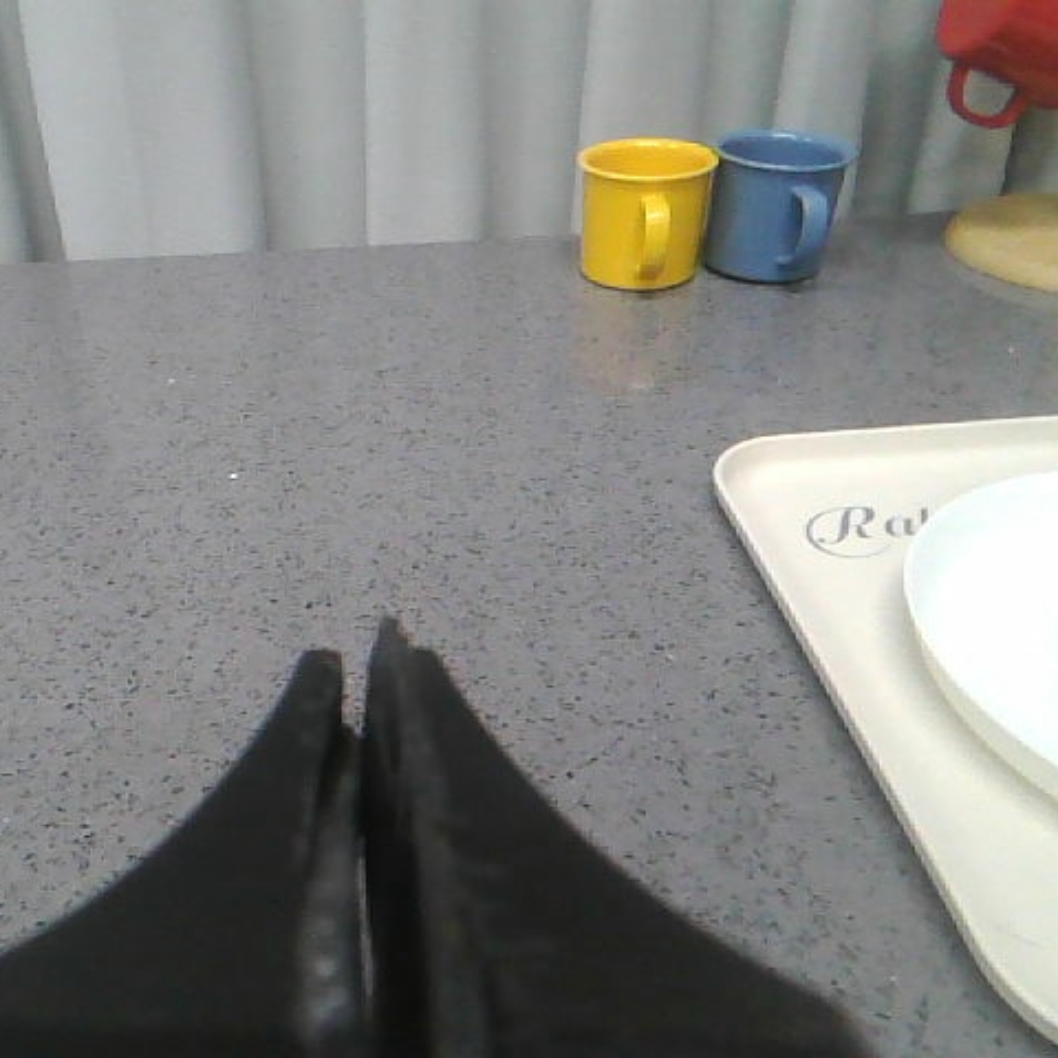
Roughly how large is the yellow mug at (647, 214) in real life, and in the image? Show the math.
Physical size: about 6.8 cm
Endpoints: (583, 214), (706, 214)
Size in pixels = 706 - 583 = 123 px
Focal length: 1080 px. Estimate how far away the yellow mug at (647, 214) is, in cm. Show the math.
Depth = focal length * physical size / size in pixels = 1080 * 6.8 / 123 = 59.7 cm
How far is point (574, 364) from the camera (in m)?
0.549
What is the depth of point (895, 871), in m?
0.286
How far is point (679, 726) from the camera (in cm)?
33.2
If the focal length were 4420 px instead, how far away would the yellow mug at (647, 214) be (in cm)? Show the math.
Depth = focal length * physical size / size in pixels = 4420 * 6.8 / 123 = 244.4 cm
